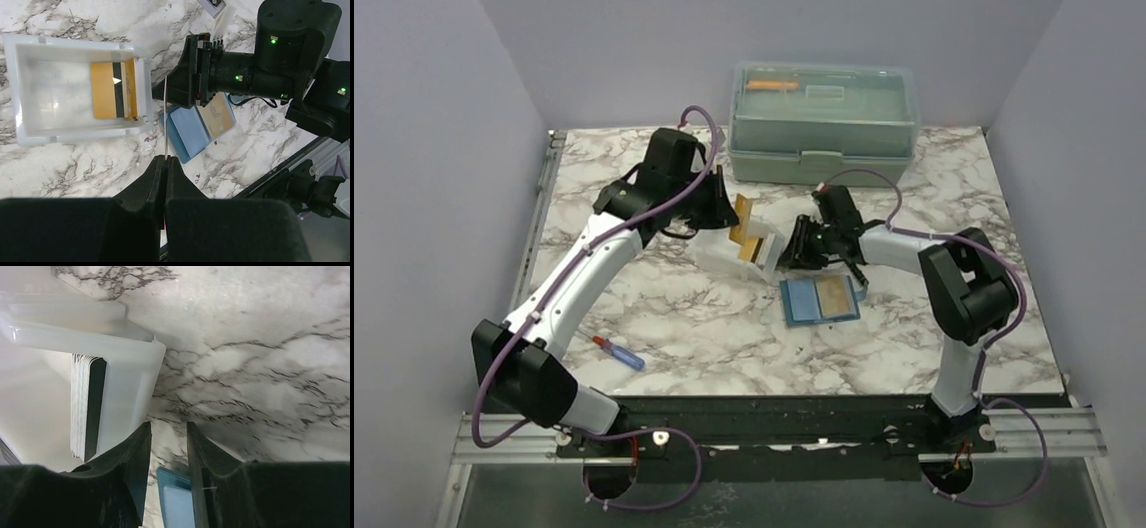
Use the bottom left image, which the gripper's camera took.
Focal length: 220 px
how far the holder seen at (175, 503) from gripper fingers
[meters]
0.061 meters away.
